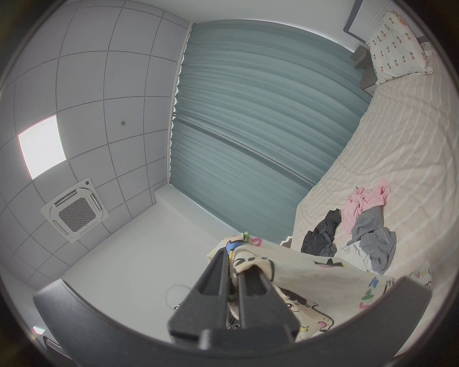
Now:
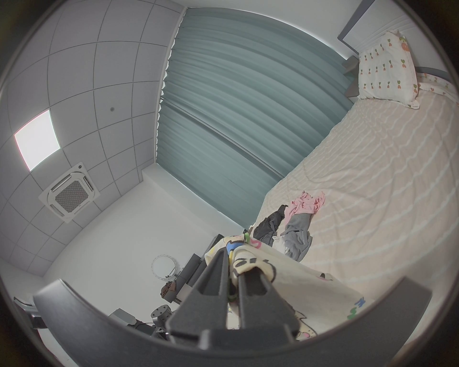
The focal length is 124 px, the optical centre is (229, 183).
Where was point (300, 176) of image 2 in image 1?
[340, 175]
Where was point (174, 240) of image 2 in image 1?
[191, 267]
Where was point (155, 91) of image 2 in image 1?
[167, 108]
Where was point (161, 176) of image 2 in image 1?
[175, 197]
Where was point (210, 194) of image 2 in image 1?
[230, 214]
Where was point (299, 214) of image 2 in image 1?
[370, 210]
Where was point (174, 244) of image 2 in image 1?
[191, 271]
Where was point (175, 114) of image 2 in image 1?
[189, 130]
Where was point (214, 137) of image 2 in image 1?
[233, 149]
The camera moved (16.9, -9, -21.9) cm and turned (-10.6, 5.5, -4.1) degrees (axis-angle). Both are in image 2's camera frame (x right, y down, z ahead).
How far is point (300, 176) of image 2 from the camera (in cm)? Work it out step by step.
In image 1: (340, 175)
Lens distortion: too large to triangulate
Depth ~ 108.9 cm
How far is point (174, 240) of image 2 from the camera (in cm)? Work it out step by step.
In image 1: (191, 267)
Lens distortion: too large to triangulate
Depth ~ 238.9 cm
